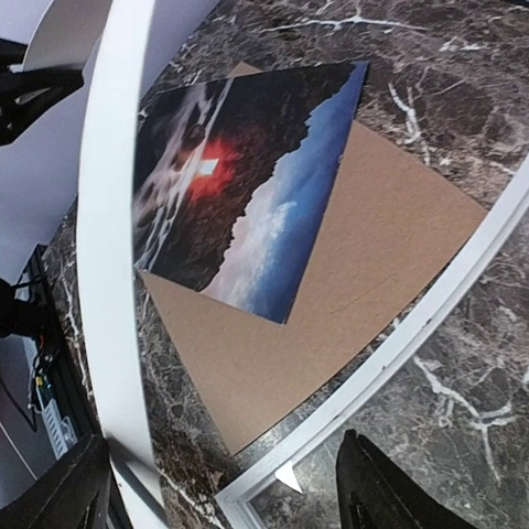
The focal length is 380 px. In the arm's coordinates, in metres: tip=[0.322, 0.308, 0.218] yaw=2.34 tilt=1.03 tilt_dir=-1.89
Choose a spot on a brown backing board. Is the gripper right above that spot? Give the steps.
Brown backing board: pixel (398, 220)
Going straight down, the gripper lands at: (395, 425)
Offset right in the picture: about 0.027 m
Offset up in the picture: about 0.160 m
Picture right, in the arm's axes = (cos(yaw), sin(yaw)) = (cos(2.34), sin(2.34)) = (-0.696, 0.718)
Picture up, in the arm's axes = (-sin(yaw), cos(yaw)) = (-0.718, -0.696)
Move = offset right * picture right + offset up * picture up = 0.027 * (-0.696, 0.718) + 0.160 * (-0.718, -0.696) = (-0.134, -0.092) m
New position = tip + move = (0.322, 0.308) + (-0.134, -0.092) = (0.188, 0.216) m
Length of the move = sqrt((-0.134)^2 + (-0.092)^2) = 0.163 m
Lined up (within 0.02 m)? 0.163 >= 0.02, so no
